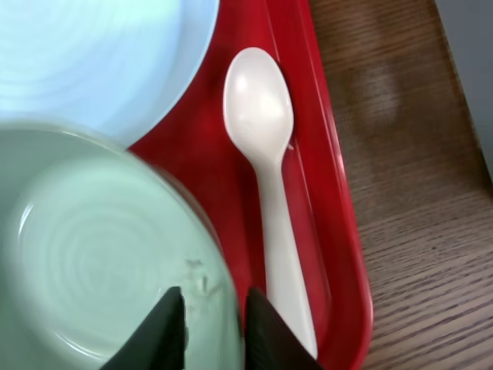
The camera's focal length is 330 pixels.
Vertically, in the gripper's view, how far is the large pale blue plate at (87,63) from the jaws' center line? A rough figure will do.
Move 2 inches up.
Tell me whether the large pale blue plate sits left of the fingers. Write 1 for yes and 0 for no.
1
Is the red tray at (188,147) positioned to the left or right of the gripper in this frame?
For the red tray at (188,147), it's left.
How far ahead of the fingertips is the large pale blue plate, measured along the gripper's pointing direction? A rough figure will do.
4 inches along the approach axis.
